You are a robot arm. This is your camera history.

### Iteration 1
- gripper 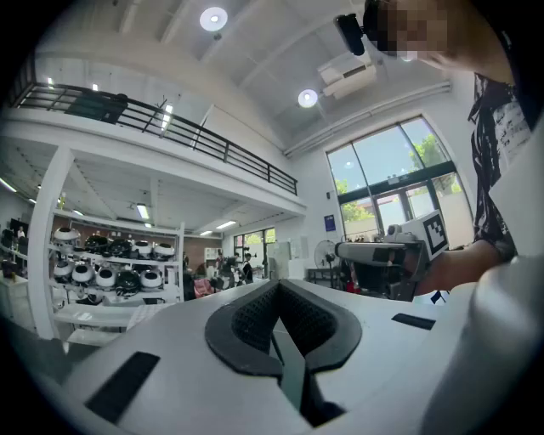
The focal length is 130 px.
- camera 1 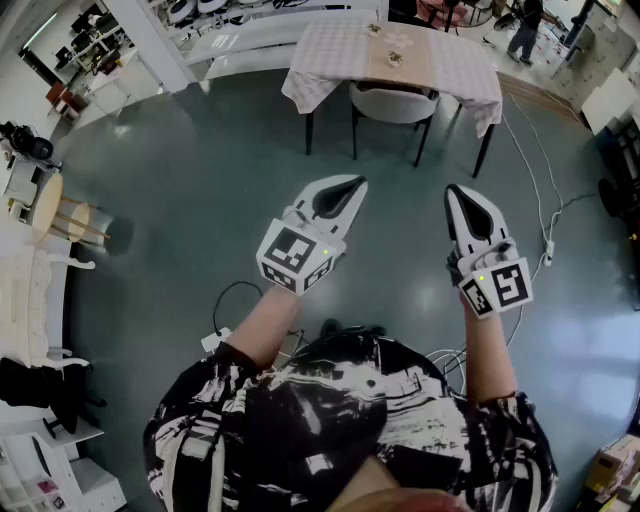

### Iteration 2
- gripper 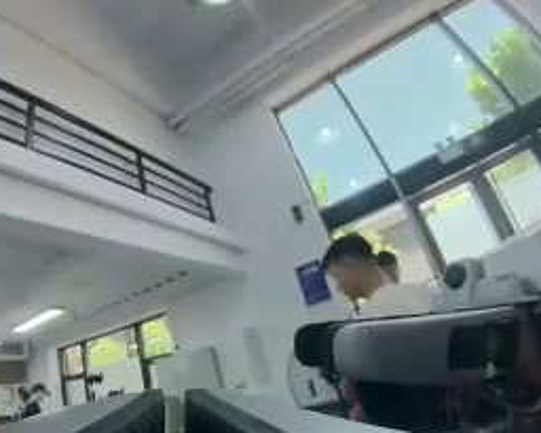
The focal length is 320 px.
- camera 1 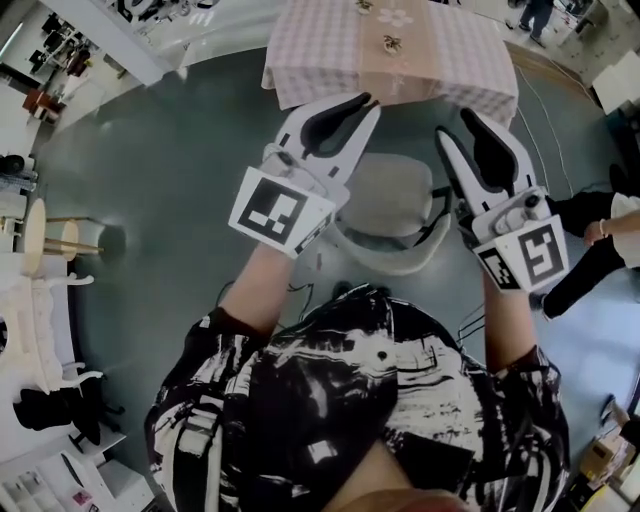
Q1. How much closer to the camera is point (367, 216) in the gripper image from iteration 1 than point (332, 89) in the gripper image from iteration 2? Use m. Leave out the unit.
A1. 1.41

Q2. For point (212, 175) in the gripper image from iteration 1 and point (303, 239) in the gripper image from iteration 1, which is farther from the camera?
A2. point (303, 239) in the gripper image from iteration 1

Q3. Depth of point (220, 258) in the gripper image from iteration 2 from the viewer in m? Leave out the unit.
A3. 3.74

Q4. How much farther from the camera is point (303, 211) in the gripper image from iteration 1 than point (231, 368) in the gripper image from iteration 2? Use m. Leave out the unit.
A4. 0.62

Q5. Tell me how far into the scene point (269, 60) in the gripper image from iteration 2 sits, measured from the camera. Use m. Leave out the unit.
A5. 4.32

